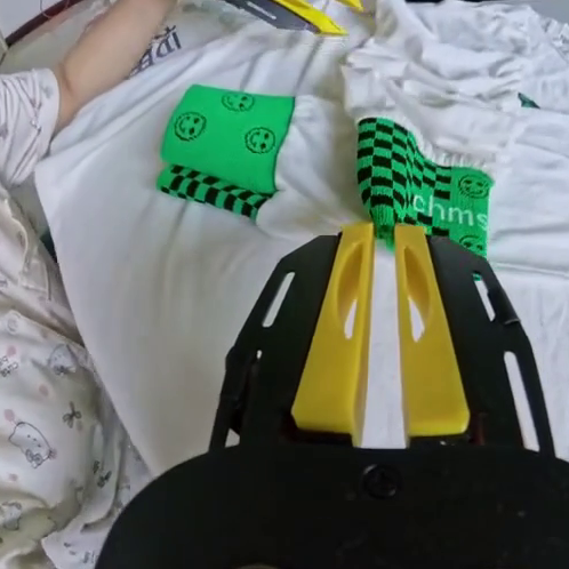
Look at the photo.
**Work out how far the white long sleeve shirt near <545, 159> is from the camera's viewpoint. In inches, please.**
Around 9.2in.

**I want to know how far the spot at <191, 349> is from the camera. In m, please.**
Around 0.237m.

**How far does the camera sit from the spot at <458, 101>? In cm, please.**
Around 26.2cm.

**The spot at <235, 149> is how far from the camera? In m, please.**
Around 0.251m.

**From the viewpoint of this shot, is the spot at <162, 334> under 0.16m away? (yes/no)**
No.

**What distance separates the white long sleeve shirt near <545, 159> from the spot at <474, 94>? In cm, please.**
Around 11.7cm.

